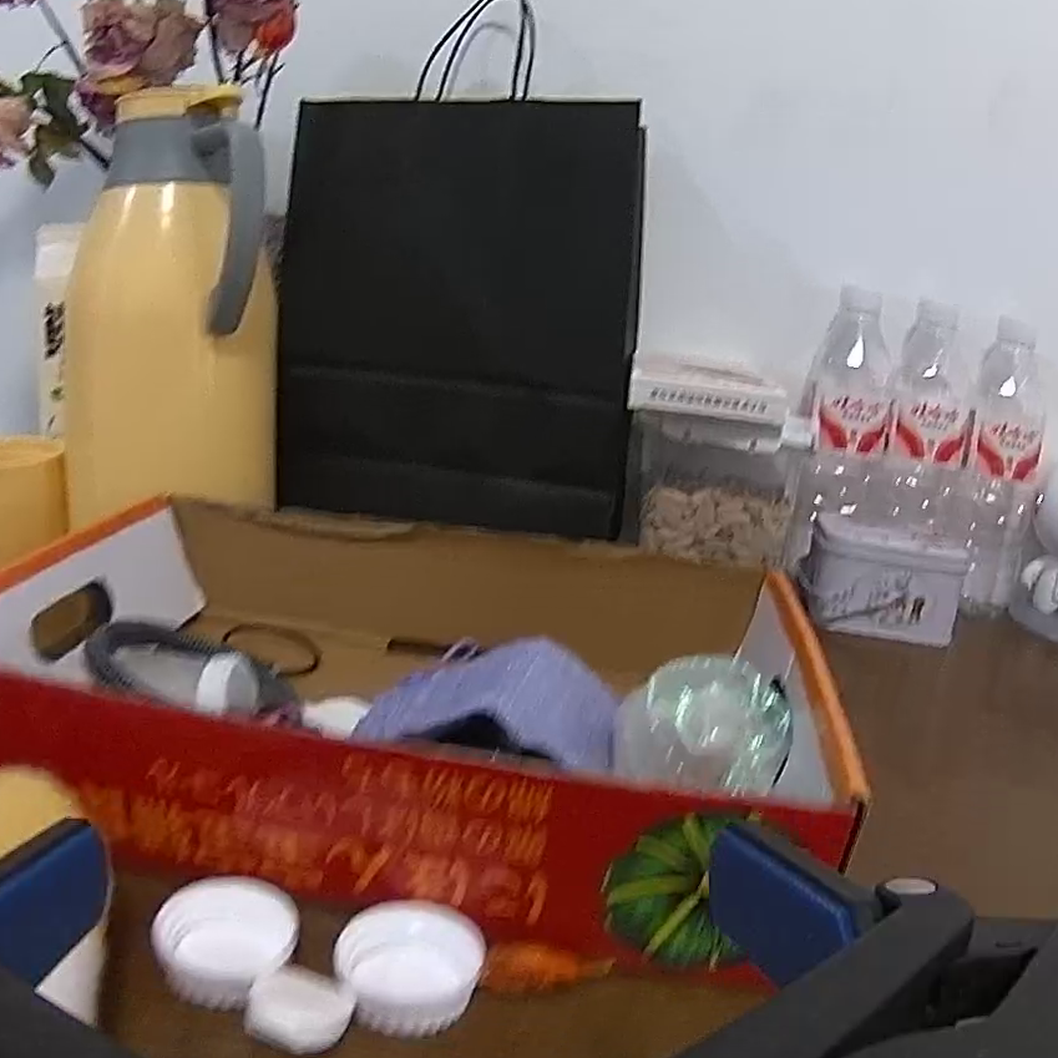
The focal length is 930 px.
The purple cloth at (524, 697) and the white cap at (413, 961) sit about 112 mm from each other.
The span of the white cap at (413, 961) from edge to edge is 40 mm.
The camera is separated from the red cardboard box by 253 mm.
